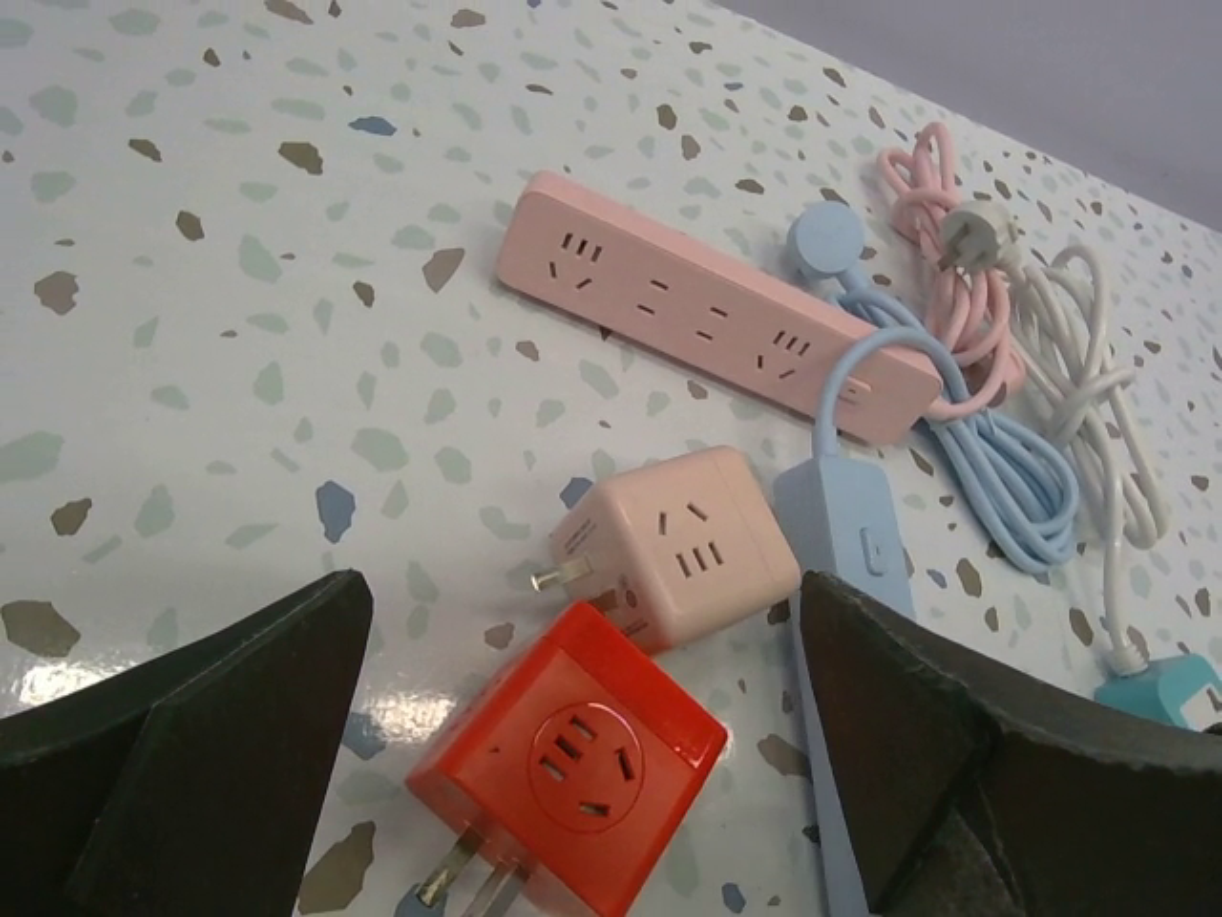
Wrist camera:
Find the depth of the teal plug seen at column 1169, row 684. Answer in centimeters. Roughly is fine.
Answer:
It's 33 centimeters away.
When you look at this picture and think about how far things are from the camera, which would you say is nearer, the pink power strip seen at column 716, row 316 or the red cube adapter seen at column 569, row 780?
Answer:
The red cube adapter is closer to the camera.
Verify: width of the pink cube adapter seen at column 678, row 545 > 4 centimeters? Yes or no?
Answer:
yes
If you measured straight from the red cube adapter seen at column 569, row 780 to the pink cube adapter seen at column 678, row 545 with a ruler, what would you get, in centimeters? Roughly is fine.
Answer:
About 8 centimeters, straight-line.
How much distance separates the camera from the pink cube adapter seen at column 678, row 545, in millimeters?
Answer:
228 millimeters from the camera.
